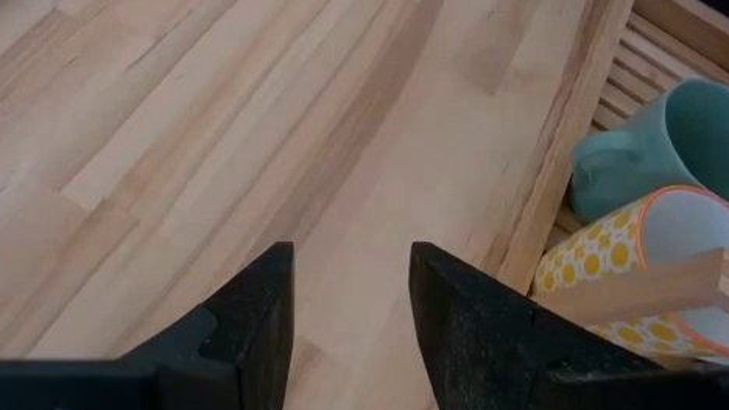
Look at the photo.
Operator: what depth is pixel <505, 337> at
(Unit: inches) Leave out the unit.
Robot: 2.7
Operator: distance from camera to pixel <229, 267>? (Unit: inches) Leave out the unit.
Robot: 11.9
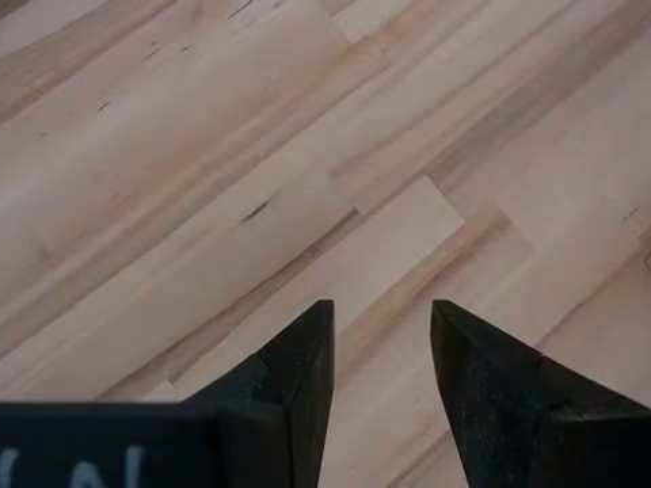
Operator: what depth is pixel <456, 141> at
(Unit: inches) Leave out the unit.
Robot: 11.5
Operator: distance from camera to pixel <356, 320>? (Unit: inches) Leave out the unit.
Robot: 10.9
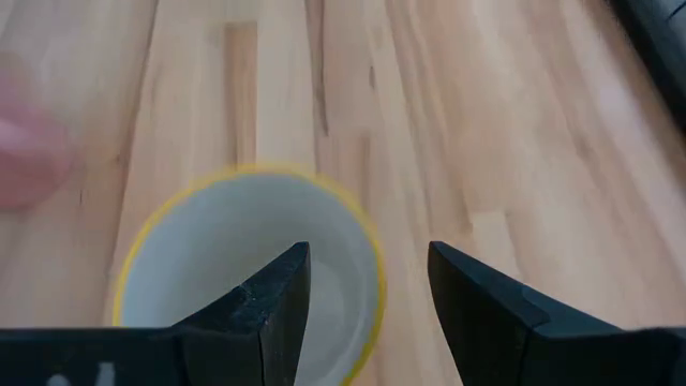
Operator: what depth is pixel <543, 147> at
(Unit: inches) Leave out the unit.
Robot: 9.5
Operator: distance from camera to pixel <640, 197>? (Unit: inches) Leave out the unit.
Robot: 8.8
